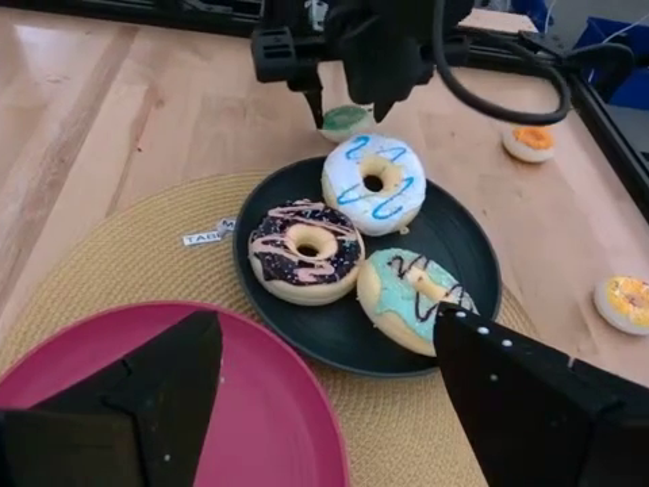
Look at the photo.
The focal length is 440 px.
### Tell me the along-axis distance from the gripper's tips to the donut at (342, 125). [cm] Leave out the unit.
35.0

